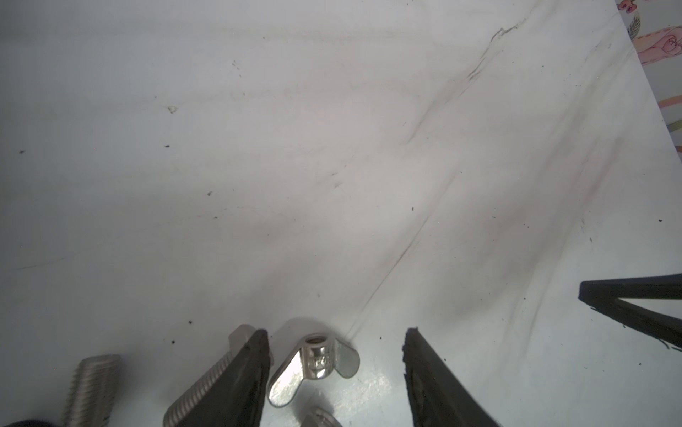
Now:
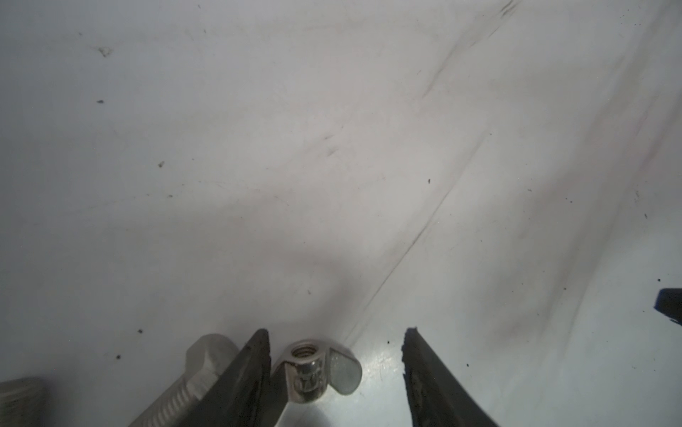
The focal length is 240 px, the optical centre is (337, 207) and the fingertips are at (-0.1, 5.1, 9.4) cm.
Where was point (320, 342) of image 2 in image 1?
[328, 334]
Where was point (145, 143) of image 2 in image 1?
[198, 177]
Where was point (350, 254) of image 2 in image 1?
[351, 265]
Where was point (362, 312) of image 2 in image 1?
[360, 312]
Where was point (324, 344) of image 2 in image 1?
[331, 335]
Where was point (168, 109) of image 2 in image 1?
[216, 151]
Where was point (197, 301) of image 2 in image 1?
[233, 299]
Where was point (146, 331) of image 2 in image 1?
[194, 322]
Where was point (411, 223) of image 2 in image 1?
[399, 242]
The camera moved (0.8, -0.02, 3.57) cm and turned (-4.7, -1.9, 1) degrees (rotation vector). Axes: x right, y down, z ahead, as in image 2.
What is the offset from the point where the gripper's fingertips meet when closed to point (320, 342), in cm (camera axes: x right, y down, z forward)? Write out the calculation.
Same point in image 1: (328, 334)
Lens distortion: small
Corrected for the turn = (328, 334) rotated by (4.7, 1.9, -1) degrees = (338, 310)
Parallax in y = 310 − 342 = -32 px
Pixels from centre = 310 − 207 = 103 px
Depth = (focal length × move down − pixels from centre × move ahead) ÷ parallax = (240 × (-0.02) − 103 × 3.57) ÷ (-32) = (-4.8 − 367.71) ÷ (-32) = -372.51 ÷ (-32) = 11.6 cm
Right of the camera ≈ -0.8 cm
Down from the camera ≈ 6.0 cm
Offset = (right, down, depth) − fingertips = (-0.8, 6.0, 11.6) − (-0.1, 5.1, 9.4) = (-0.7, 0.9, 2.2) cm
Would the fingertips close on that exact spot? no
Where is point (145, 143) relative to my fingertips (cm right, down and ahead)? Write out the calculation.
Same point in image 1: (198, 177)
Lens distortion: small
Corrected for the turn = (198, 177) rotated by (4.7, 1.9, -1) degrees = (206, 160)
Parallax in x = 206 − 145 = 61 px
Pixels from centre = 206 − 337 = -131 px
Depth = (focal length × move right − pixels from centre × move ahead) ÷ parallax = (240 × 0.8 − (-131) × 3.57) ÷ 61 = (192 − (-467.67)) ÷ 61 = 659.67 ÷ 61 = 10.8 cm
Right of the camera ≈ -8.7 cm
Down from the camera ≈ -2.7 cm
Offset = (right, down, depth) − fingertips = (-8.7, -2.7, 10.8) − (-0.1, 5.1, 9.4) = (-8.6, -7.8, 1.4) cm
Would the fingertips close on that exact spot? no
